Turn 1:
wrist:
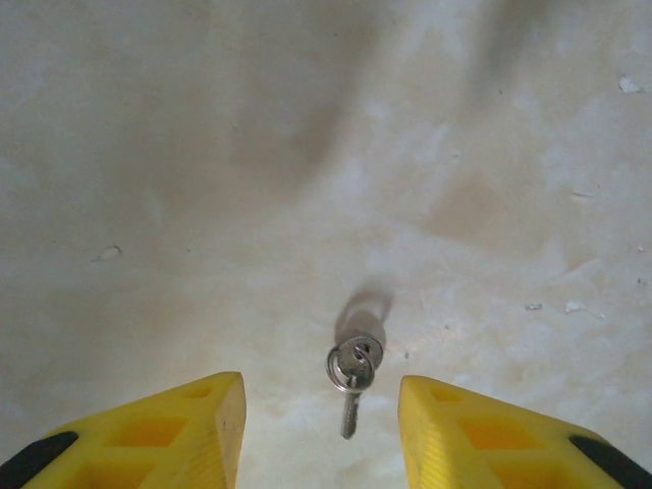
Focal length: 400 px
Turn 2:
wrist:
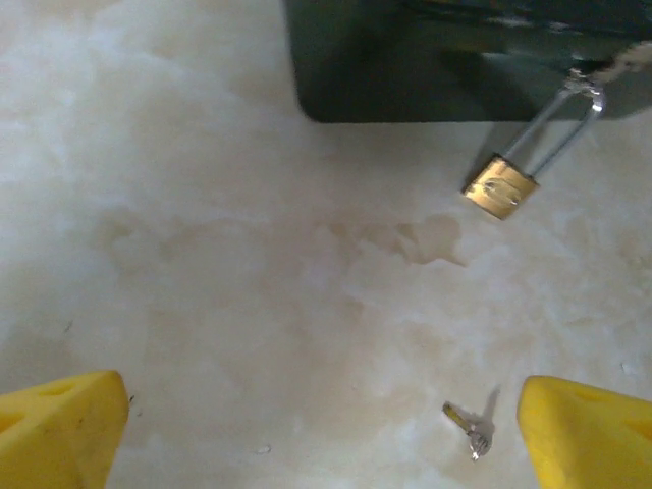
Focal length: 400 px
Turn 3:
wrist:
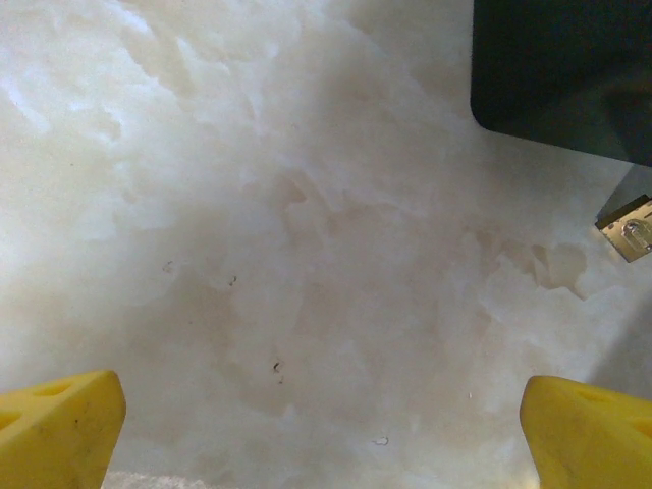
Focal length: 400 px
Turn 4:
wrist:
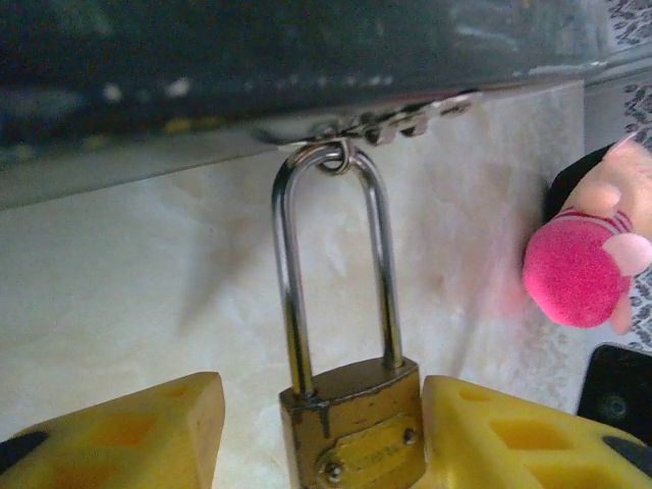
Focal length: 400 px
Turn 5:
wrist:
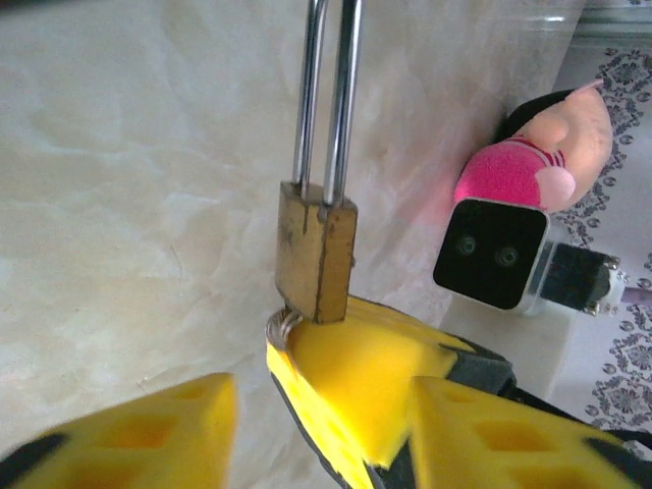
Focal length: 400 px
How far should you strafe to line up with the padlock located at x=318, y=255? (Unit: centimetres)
0.1 cm to the left

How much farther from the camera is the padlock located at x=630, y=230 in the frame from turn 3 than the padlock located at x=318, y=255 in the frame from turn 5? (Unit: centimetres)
12.4 cm

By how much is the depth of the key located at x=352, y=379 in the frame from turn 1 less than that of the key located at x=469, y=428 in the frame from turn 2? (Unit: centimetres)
8.4 cm

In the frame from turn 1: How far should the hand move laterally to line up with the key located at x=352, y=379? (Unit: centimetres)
0.9 cm to the right

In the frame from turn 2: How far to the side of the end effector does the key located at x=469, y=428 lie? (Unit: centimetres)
7.6 cm to the right

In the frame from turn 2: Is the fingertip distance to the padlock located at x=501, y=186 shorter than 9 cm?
Nope

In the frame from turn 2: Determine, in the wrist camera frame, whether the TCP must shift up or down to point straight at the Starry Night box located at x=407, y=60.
Up

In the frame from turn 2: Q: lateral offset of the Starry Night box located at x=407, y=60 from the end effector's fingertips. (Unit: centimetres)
3.0 cm to the right

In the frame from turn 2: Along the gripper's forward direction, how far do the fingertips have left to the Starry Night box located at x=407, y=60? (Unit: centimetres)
8.9 cm

